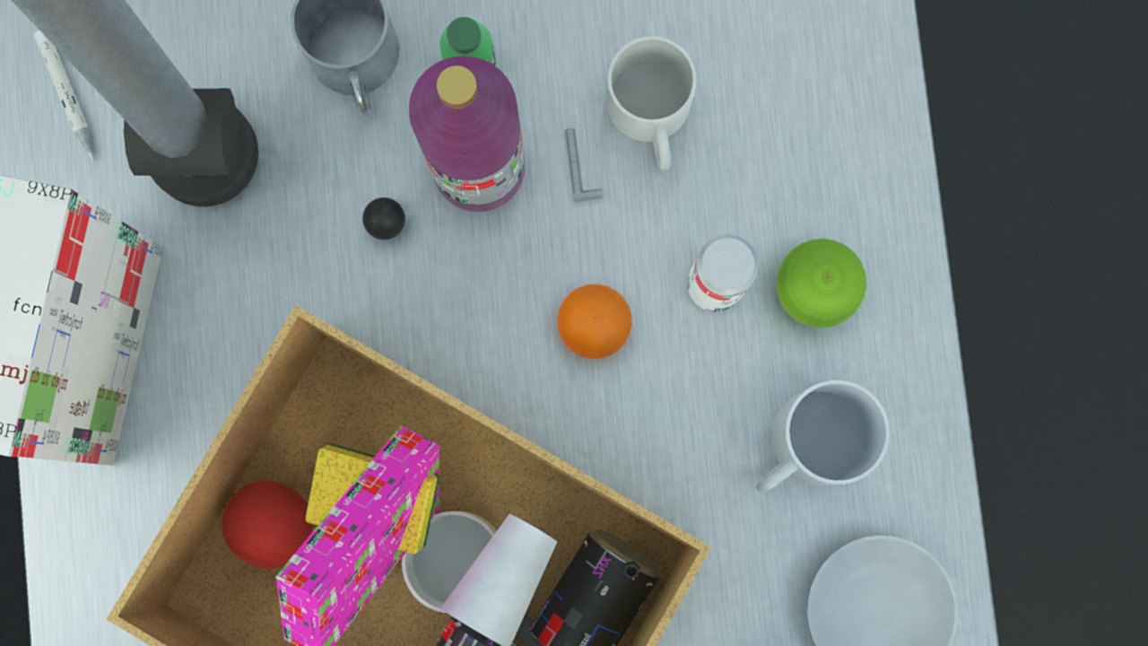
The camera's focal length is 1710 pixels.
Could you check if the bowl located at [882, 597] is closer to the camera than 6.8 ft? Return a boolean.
true
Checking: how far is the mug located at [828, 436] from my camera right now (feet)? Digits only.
5.2
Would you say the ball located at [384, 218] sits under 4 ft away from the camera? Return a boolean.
false
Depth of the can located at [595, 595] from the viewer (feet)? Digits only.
4.9
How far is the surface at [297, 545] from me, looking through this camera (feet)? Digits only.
5.0
